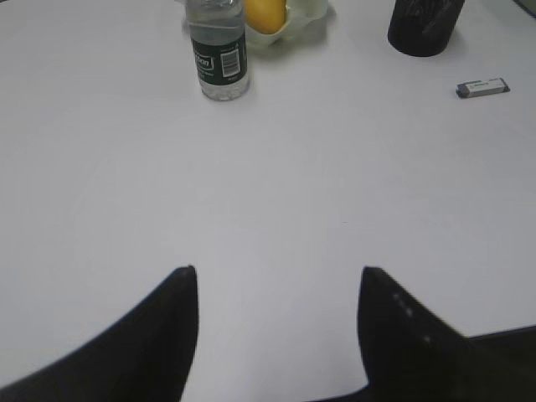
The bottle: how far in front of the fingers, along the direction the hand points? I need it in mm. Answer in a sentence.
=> Depth-wise, along the approach, the bottle lies in front of the fingers by 323 millimetres.
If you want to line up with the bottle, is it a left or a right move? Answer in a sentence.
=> Compared with the jaws, the bottle is off to the left.
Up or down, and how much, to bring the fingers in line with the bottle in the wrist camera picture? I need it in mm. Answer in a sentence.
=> To line the gripper up with the bottle in its own frame, it must move 80 millimetres up.
